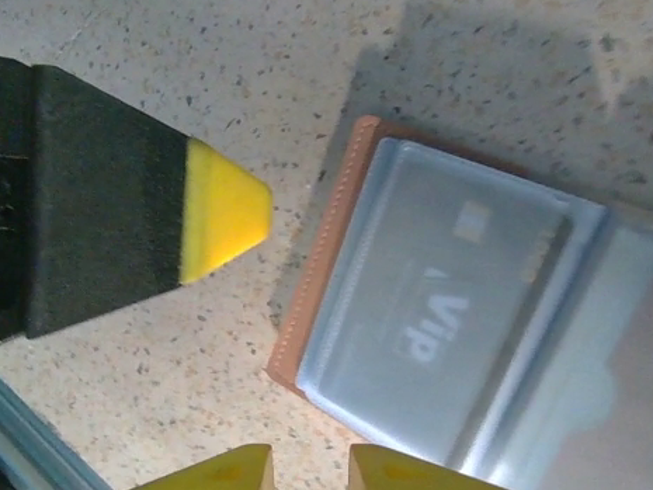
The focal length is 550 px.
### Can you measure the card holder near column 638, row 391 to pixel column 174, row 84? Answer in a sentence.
The distance from the card holder near column 638, row 391 to pixel column 174, row 84 is 20.4 centimetres.

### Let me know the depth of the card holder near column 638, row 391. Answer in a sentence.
The camera sees the card holder near column 638, row 391 at a depth of 14.3 centimetres.

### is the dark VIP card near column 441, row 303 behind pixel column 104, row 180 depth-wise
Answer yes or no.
yes

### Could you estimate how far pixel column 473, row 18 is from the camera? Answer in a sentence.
The picture puts pixel column 473, row 18 at a depth of 17.7 centimetres.

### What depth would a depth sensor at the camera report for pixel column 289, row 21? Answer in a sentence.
From where the picture was taken, pixel column 289, row 21 is about 20.8 centimetres away.

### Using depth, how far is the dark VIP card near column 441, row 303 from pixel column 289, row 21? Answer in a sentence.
Taking depth into account, the dark VIP card near column 441, row 303 and pixel column 289, row 21 are 11.9 centimetres apart.

